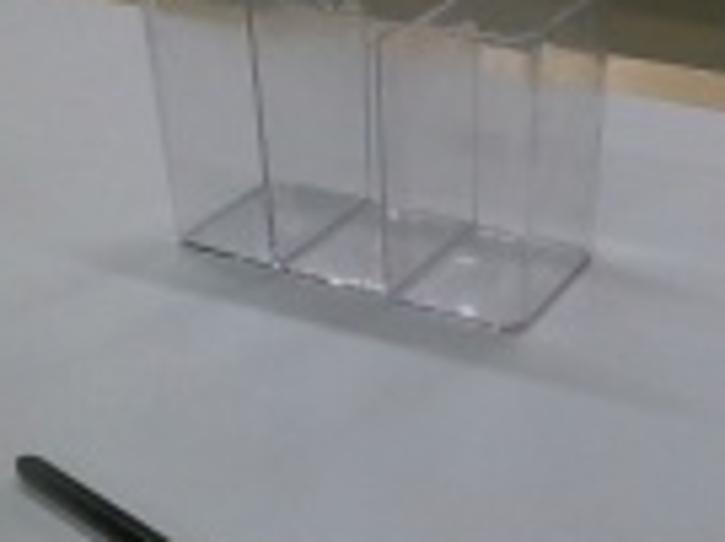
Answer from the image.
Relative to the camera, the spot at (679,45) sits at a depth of 61.8 in.
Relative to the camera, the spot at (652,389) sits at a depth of 12.0 in.
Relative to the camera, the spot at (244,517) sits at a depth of 10.5 in.
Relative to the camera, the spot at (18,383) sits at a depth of 12.7 in.
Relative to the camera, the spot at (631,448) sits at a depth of 11.1 in.
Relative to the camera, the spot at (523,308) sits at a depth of 12.9 in.
